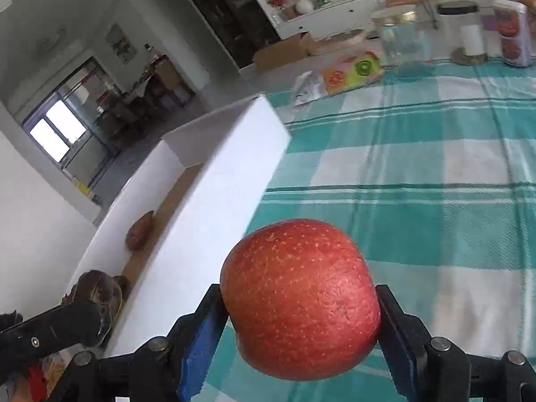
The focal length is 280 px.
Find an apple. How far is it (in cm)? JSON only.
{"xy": [297, 285], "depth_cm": 8.3}
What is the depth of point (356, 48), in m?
2.061
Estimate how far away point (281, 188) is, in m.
0.398
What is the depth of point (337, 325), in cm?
8.1
